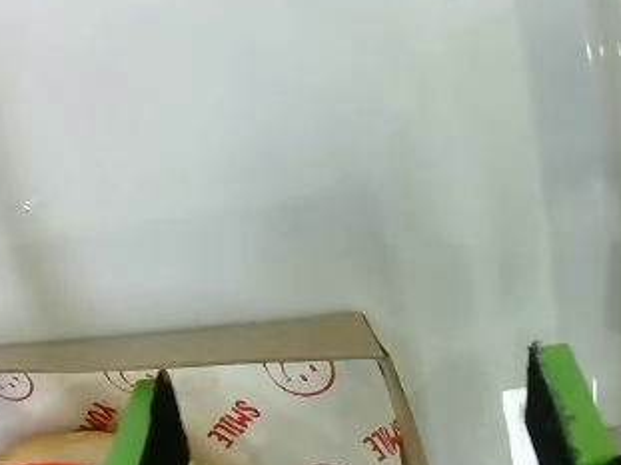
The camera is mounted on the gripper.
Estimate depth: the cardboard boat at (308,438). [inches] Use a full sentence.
The distance from the camera to the cardboard boat at (308,438) is 7.2 inches.
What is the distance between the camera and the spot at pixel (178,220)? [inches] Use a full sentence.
The spot at pixel (178,220) has a depth from the camera of 6.4 inches.
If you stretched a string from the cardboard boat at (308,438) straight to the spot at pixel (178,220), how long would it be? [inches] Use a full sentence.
The distance of the cardboard boat at (308,438) from the spot at pixel (178,220) is about 2.6 inches.
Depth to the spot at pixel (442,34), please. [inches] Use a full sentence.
The spot at pixel (442,34) has a depth from the camera of 5.5 inches.
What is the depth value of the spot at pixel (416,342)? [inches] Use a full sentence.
The camera sees the spot at pixel (416,342) at a depth of 6.6 inches.
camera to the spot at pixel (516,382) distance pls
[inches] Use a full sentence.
Relative to the camera, the spot at pixel (516,382) sits at a depth of 6.7 inches.
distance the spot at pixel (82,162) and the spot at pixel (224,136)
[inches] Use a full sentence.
The straight-line distance between the spot at pixel (82,162) and the spot at pixel (224,136) is 1.4 inches.
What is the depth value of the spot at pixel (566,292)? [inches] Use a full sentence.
In camera coordinates, the spot at pixel (566,292) has a depth of 6.2 inches.
